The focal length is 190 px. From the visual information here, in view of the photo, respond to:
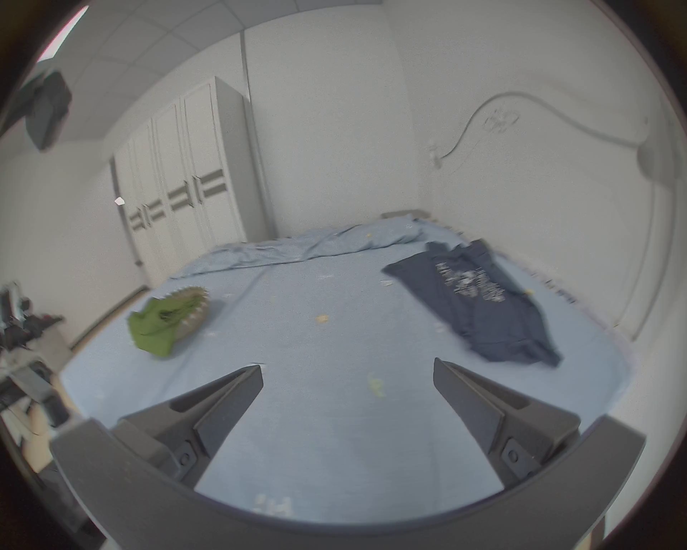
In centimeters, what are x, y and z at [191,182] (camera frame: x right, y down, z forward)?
(-129.2, -79.2, 120.9)

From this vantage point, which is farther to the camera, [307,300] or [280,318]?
[307,300]

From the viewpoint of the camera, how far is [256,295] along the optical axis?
62.9 cm

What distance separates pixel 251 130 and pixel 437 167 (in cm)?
175.1

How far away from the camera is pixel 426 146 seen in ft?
3.964

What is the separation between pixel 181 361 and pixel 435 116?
5.767ft

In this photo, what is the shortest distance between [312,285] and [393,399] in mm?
463

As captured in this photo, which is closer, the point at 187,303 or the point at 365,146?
the point at 187,303

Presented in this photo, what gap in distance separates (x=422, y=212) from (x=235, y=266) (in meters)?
1.601

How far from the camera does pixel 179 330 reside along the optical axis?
1.314ft

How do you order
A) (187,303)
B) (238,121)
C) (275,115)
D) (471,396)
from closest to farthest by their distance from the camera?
(471,396) → (187,303) → (238,121) → (275,115)

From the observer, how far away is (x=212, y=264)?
98.4 centimetres

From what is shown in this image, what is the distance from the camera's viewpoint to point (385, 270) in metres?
0.643

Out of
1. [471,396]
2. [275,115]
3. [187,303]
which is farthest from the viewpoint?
[275,115]

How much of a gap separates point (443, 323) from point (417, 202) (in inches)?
67.53

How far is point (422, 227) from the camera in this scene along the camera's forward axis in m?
1.077

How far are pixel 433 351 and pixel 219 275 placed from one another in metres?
1.044

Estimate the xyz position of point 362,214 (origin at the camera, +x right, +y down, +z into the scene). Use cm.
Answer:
(19.9, -61.6, 183.4)

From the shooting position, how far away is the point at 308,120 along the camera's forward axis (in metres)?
1.437

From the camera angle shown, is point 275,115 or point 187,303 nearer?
point 187,303

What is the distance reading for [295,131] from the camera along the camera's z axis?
148.2 cm

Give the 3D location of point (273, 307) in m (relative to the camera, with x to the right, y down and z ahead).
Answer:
(-0.211, 0.098, 0.545)

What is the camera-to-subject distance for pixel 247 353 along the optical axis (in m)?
0.380
